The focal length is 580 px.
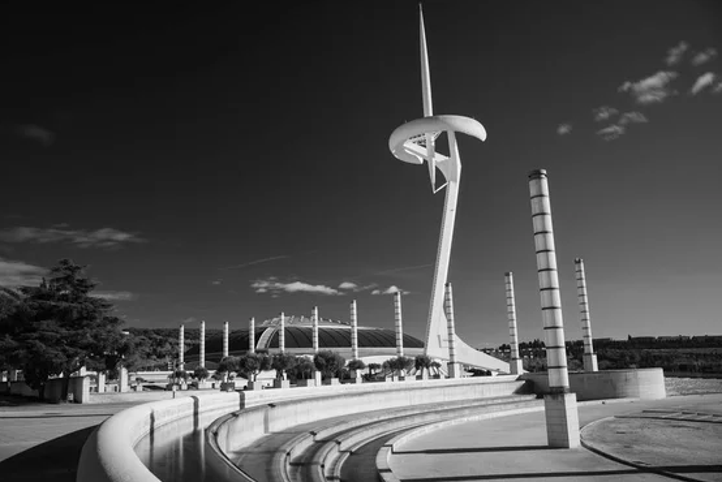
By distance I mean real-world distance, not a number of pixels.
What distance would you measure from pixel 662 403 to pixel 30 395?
36749mm

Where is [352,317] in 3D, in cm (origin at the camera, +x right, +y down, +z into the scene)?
(-86, 775, 5931)

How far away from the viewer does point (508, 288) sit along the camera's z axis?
50038 millimetres

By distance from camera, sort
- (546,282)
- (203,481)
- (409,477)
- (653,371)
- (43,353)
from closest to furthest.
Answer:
(203,481), (409,477), (546,282), (43,353), (653,371)

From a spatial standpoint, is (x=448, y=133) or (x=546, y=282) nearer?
(x=546, y=282)

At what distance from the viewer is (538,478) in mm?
13025

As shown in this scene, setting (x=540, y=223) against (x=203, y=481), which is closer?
(x=203, y=481)

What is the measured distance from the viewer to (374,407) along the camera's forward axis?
91.2 ft

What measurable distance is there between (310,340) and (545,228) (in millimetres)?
59228

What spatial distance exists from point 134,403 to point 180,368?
32.5 m

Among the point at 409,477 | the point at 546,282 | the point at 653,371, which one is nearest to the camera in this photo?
the point at 409,477

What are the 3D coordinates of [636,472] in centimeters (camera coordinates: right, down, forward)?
(626, 525, 1326)

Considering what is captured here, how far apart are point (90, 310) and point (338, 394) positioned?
48.2 feet

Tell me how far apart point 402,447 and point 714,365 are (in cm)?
7890

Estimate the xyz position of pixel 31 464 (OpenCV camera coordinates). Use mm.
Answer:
(-4543, 3086, 8029)

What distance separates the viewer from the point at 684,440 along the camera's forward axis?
57.2 ft

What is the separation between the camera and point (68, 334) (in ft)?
96.6

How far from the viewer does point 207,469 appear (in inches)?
215

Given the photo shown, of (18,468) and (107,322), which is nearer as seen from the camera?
(18,468)

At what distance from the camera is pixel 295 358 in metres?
48.2

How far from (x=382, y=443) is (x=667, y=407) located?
19153 millimetres

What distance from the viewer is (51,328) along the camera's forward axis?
29.3 metres

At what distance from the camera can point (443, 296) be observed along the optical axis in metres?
59.0
